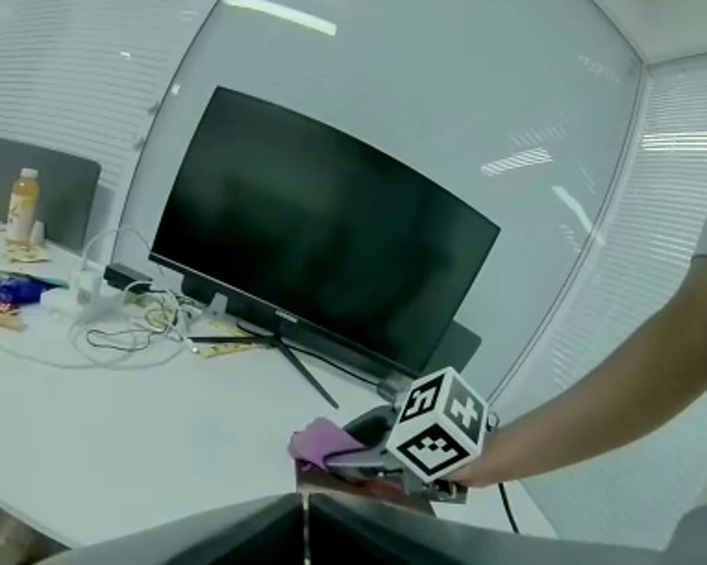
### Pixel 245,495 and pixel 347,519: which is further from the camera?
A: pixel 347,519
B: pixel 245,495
B: pixel 245,495

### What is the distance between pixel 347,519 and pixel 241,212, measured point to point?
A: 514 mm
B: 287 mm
A: 514 mm

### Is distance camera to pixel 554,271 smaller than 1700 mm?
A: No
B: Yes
B: Yes

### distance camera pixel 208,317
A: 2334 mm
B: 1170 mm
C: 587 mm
C: 587 mm

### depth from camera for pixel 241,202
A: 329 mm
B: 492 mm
B: 492 mm

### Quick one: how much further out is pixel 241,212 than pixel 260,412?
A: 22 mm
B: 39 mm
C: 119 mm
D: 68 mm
C: 119 mm

